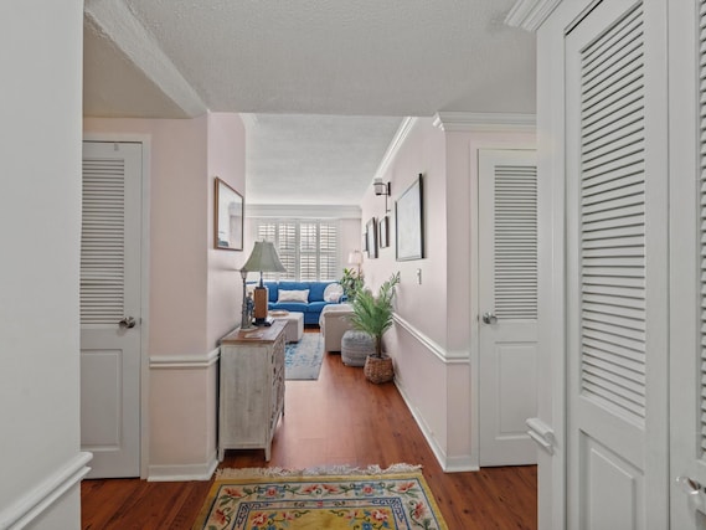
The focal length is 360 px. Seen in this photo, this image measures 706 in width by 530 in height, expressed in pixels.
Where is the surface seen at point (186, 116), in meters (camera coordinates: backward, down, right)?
(-2.18, -0.91, -1.02)

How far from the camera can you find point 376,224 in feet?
17.5

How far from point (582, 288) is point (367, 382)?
3.19 metres

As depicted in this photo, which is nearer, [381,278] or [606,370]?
[606,370]

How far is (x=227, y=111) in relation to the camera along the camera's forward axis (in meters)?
2.24

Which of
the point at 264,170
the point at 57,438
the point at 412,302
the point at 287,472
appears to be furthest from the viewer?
the point at 264,170

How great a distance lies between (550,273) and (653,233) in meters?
0.41

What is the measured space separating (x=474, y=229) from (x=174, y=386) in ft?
7.06

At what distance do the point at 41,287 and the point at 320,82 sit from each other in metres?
1.55

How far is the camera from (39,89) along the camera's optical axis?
2.63 ft

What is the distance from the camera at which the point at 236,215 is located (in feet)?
9.49

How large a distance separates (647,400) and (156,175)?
251 cm

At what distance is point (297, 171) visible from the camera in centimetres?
495

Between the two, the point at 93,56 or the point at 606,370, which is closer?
the point at 606,370

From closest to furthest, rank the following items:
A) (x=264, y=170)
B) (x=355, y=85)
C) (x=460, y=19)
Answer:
(x=460, y=19), (x=355, y=85), (x=264, y=170)

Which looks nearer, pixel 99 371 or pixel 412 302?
pixel 99 371

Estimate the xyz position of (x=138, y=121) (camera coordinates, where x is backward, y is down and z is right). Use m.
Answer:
(-2.22, -0.90, -1.35)

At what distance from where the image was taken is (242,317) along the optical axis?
2780mm

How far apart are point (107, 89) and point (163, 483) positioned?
2262mm

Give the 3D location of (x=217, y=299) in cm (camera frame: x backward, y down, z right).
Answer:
(-245, 24, -93)

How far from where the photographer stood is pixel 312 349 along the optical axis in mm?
5511

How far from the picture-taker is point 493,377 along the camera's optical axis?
239 centimetres

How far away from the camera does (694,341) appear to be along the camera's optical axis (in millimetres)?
750
